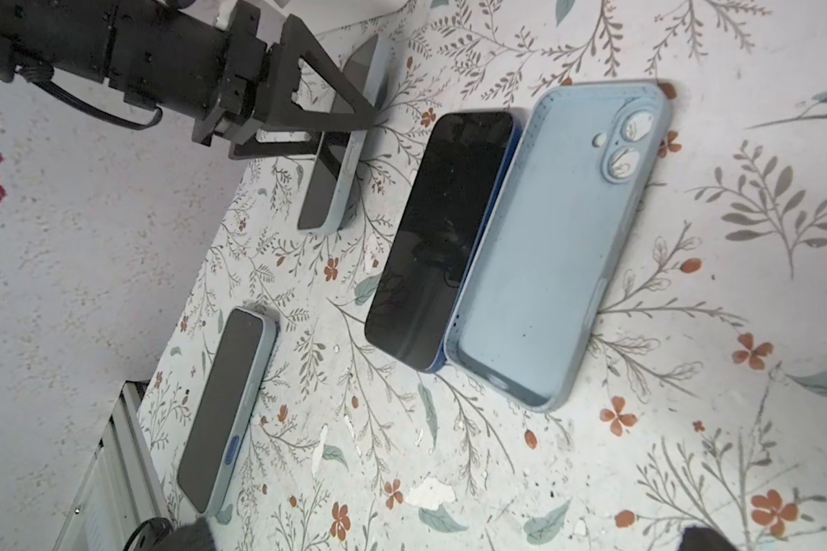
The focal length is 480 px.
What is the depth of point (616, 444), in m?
0.196
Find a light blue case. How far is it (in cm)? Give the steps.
Position in the image: (542, 269)
Edges: (497, 390), (611, 82)
Size in pixels = √((611 - 497)² + (390 - 82)²) = 328 px
True size ≈ 15.3 cm
Distance from the camera = focal length · true size / size in pixels = 480 · 15.3 / 328 = 22.4 cm
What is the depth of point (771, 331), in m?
0.173
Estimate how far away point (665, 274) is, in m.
0.203
